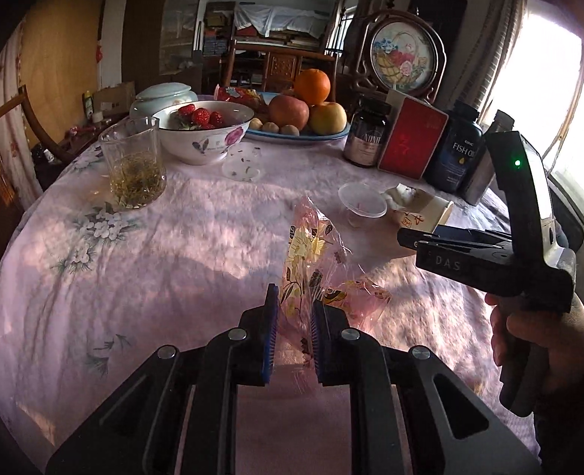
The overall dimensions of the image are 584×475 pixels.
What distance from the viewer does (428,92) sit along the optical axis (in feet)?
1.433

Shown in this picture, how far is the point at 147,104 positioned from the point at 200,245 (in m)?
0.295

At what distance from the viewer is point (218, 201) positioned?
0.772 feet

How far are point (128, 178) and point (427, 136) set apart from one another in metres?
0.433

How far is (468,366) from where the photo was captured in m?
0.140

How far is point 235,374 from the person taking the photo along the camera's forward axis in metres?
0.063

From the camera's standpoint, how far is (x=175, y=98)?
0.993 feet

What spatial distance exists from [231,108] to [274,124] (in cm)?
7.8

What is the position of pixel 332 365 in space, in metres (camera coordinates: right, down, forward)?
(0.013, 0.042, 0.066)

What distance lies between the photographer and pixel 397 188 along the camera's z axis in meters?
0.254

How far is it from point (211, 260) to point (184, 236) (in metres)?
0.039

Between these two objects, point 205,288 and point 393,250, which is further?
point 393,250

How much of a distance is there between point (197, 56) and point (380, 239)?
12.169 feet

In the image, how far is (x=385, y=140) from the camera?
0.337 meters

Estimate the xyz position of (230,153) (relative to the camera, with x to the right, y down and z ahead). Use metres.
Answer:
(-0.076, -0.103, 0.264)

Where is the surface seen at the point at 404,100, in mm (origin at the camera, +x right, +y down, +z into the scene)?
(173, -211, 280)

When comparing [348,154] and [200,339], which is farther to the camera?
[348,154]

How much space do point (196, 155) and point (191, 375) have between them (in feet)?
0.863

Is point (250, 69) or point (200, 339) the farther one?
point (250, 69)

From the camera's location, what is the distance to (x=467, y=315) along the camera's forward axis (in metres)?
0.182

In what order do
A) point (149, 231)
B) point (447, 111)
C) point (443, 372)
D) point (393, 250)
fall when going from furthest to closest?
point (447, 111), point (393, 250), point (149, 231), point (443, 372)

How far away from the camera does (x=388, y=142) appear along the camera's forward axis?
33.6 centimetres

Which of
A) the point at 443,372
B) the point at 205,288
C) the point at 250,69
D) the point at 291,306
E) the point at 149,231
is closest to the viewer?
the point at 443,372
